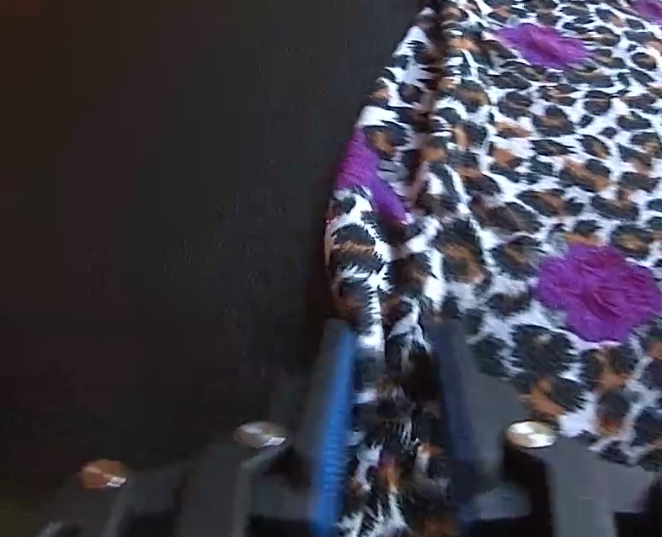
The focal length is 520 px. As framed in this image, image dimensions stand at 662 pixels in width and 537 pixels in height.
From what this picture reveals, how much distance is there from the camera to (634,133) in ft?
0.520

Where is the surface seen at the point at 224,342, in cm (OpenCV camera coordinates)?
(-3.1, 2.2, 15.0)

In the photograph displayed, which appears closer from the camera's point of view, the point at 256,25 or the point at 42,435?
the point at 42,435

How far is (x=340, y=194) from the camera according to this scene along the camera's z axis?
0.156 m

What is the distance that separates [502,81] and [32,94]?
8.31 inches

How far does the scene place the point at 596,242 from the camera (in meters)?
0.139

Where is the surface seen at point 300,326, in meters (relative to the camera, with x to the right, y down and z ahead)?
(-0.009, 0.017, 0.151)

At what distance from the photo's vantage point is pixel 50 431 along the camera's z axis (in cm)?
13.8

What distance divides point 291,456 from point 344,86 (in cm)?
15.3

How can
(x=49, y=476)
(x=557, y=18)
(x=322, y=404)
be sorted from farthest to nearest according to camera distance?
1. (x=557, y=18)
2. (x=49, y=476)
3. (x=322, y=404)

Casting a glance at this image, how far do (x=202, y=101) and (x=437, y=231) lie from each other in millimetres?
114

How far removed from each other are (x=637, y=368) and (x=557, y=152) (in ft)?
0.255

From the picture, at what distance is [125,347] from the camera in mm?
150

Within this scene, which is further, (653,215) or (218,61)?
(218,61)

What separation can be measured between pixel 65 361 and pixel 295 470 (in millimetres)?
107

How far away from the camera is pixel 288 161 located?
18.0 cm

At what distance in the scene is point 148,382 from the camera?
145 mm

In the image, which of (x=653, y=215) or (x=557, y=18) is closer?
(x=653, y=215)

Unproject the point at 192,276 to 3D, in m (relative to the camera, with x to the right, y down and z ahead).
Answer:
(-0.044, 0.003, 0.161)

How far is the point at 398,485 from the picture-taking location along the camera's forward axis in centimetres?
11.3

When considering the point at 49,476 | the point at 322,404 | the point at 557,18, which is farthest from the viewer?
the point at 557,18

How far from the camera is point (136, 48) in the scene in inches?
8.61

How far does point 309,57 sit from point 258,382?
13.6 centimetres
